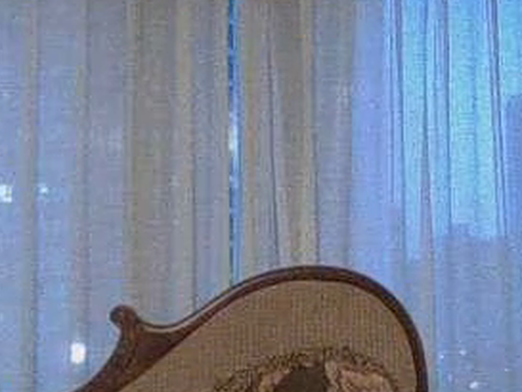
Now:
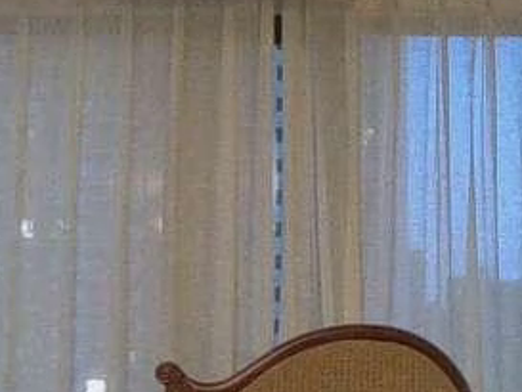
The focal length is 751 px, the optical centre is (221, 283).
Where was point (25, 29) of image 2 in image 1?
out of view
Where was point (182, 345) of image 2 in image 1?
[137, 287]
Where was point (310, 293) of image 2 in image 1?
[264, 236]
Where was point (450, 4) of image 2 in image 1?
out of view
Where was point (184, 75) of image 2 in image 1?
[140, 25]
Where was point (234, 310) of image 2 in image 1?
[193, 258]
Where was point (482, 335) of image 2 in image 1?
[435, 278]
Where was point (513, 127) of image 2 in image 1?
[465, 73]
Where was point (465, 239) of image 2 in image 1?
[418, 185]
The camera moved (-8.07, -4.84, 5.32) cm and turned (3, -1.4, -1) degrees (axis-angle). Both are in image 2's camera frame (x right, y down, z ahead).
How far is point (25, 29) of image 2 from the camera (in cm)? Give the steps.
Same point in image 1: out of view, so can't triangulate
Depth: about 274.6 cm
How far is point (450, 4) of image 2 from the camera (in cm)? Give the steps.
Same point in image 1: out of view, so can't triangulate
Depth: about 273.1 cm
